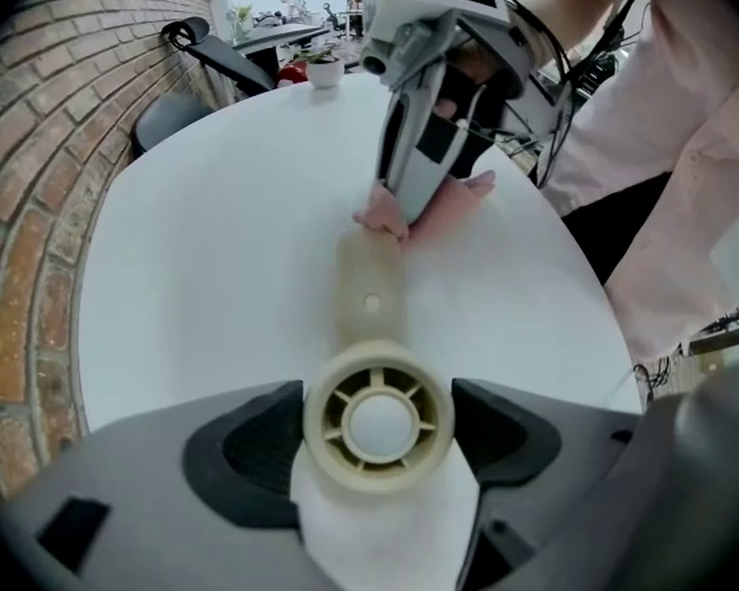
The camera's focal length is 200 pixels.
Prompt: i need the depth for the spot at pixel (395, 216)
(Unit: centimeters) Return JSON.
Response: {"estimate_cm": 11.7}

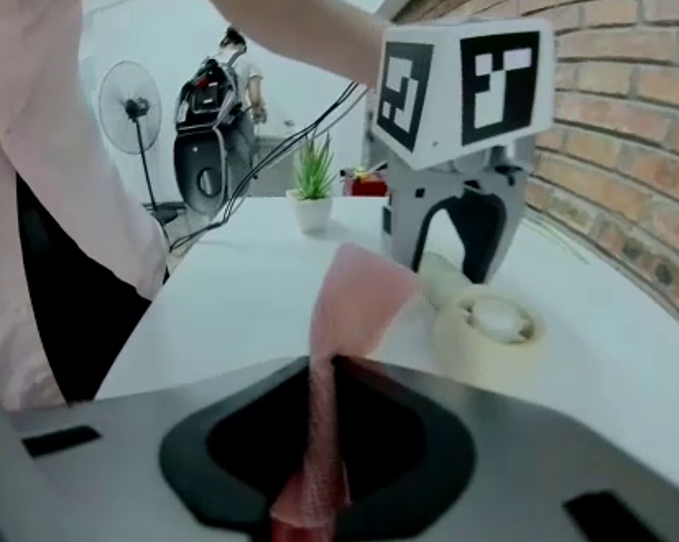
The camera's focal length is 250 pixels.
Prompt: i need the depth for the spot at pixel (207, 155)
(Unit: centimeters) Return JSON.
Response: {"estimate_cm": 119.3}

